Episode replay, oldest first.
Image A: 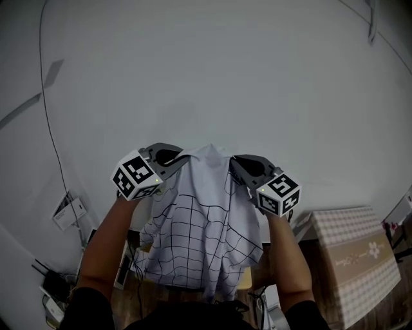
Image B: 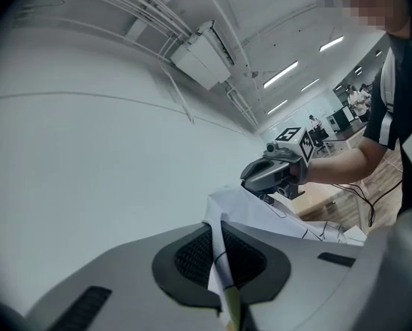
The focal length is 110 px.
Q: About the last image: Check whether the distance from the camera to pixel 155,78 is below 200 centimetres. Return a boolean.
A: true
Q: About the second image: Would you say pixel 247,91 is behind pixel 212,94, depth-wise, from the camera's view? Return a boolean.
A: true
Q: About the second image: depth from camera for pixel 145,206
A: 39.7 centimetres
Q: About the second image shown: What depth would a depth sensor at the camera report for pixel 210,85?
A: 166.2 centimetres
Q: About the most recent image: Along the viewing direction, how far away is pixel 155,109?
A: 72.0 centimetres
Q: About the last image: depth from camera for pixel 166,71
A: 115.1 centimetres
